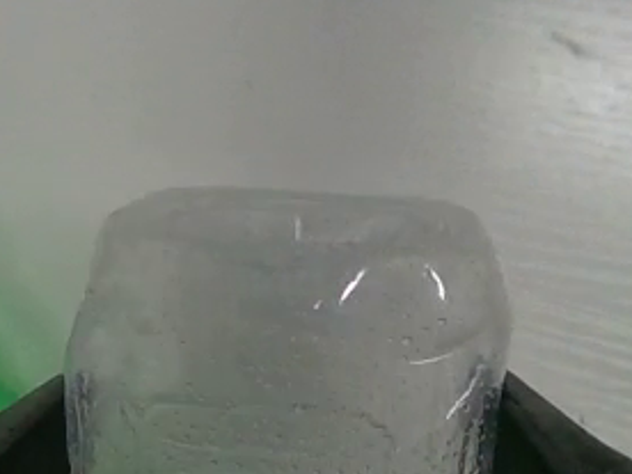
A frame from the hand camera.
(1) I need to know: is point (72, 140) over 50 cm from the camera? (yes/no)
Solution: No.
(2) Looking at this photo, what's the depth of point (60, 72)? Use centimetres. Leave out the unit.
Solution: 27
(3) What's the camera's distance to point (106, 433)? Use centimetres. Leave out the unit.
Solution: 16
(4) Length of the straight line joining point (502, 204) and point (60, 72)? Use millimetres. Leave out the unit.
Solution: 133
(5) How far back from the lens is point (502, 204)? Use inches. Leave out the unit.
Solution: 10
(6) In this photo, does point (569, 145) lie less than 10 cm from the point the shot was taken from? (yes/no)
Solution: No.
